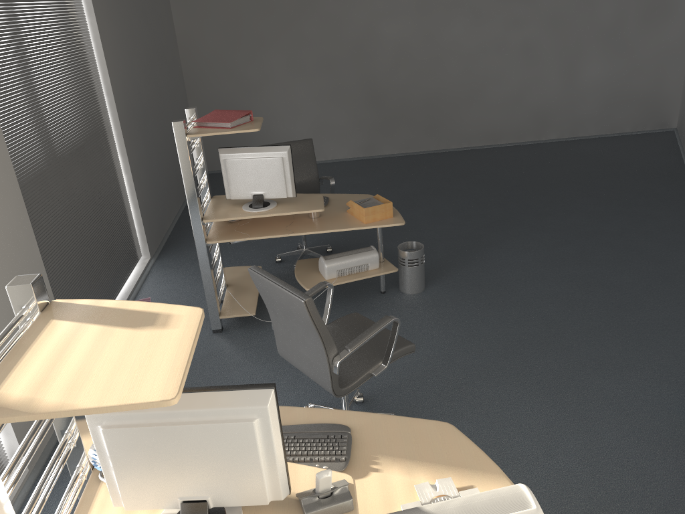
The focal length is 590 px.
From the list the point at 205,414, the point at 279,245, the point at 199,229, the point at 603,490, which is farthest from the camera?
the point at 279,245

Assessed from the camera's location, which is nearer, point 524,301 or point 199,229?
point 199,229

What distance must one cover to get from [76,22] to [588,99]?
6.81 meters

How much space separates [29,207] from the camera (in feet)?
11.7

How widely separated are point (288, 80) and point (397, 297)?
14.9ft

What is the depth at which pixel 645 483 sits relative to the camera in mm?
2815

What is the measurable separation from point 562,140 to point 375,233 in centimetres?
423

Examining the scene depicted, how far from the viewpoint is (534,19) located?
799 cm

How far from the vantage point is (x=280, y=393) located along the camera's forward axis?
145 inches

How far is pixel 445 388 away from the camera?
3592mm

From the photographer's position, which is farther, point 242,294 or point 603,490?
point 242,294

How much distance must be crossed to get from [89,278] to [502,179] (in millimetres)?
4914

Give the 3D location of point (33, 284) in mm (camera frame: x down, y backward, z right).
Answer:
(77, -1653, -862)

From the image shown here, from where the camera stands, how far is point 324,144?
8.49 metres

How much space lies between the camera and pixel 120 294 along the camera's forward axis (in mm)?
5015

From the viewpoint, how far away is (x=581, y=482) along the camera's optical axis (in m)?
2.85

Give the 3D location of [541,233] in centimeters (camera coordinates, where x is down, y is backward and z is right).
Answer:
(-22, -562, 189)

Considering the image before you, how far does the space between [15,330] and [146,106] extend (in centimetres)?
350

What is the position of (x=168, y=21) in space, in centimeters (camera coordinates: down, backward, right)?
(-295, -745, -218)

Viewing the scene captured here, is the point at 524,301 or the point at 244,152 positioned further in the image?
the point at 524,301

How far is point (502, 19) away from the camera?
797 cm

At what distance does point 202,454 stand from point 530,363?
269cm

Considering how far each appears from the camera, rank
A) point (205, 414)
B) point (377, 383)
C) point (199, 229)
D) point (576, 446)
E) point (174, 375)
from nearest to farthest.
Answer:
point (174, 375) < point (205, 414) < point (576, 446) < point (377, 383) < point (199, 229)
